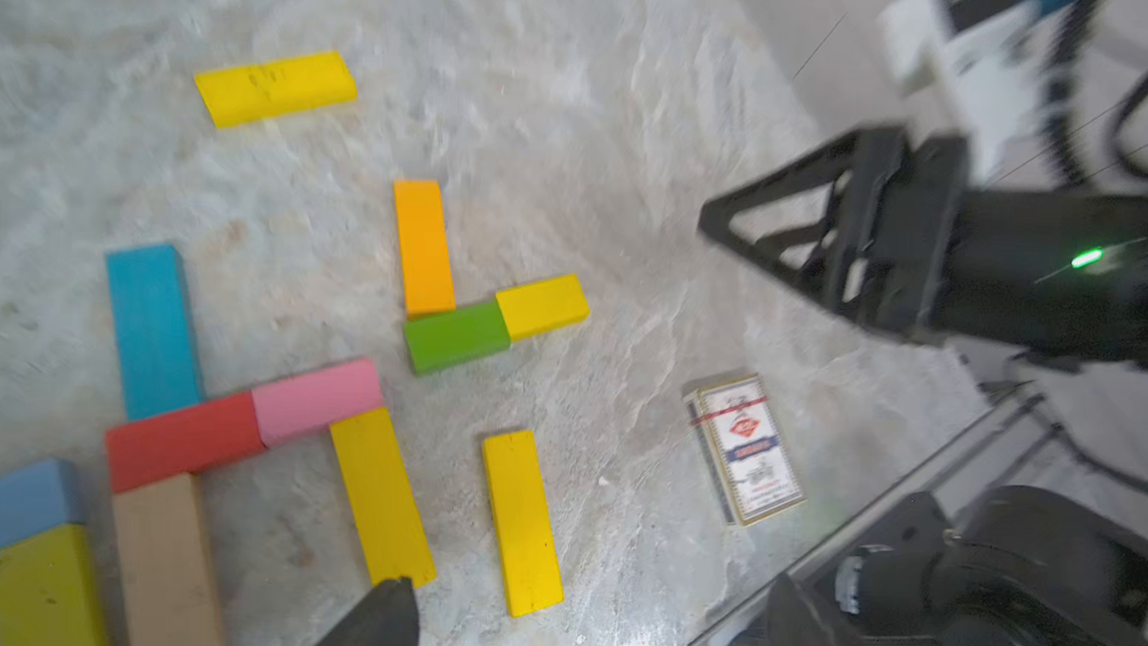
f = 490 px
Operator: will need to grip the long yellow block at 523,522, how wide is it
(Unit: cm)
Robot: 3.1 cm
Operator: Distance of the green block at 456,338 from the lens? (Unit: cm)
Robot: 30.9 cm
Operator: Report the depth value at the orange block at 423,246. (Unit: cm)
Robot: 32.3 cm
